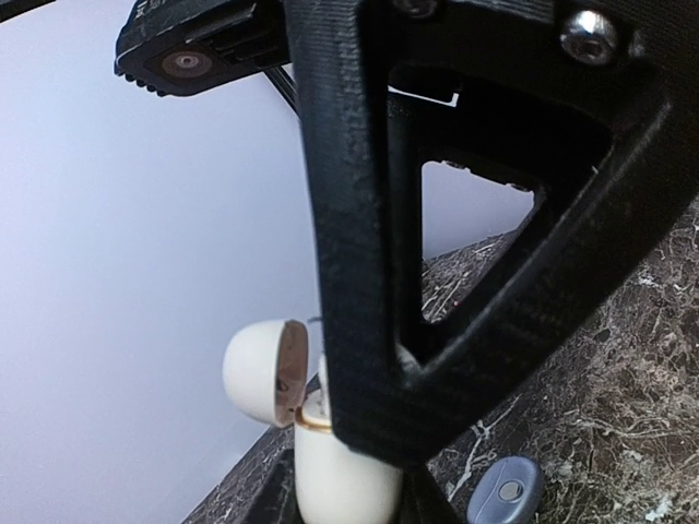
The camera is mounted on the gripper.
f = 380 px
depth reading for point x=545, y=400	10.6 inches
straight-line distance point x=43, y=474 to point x=541, y=418	24.6 inches
point x=541, y=418 depth estimate	10.1 inches
distance from camera to point x=635, y=118	1.3 inches
point x=73, y=495 → point x=545, y=400 length	24.1 inches
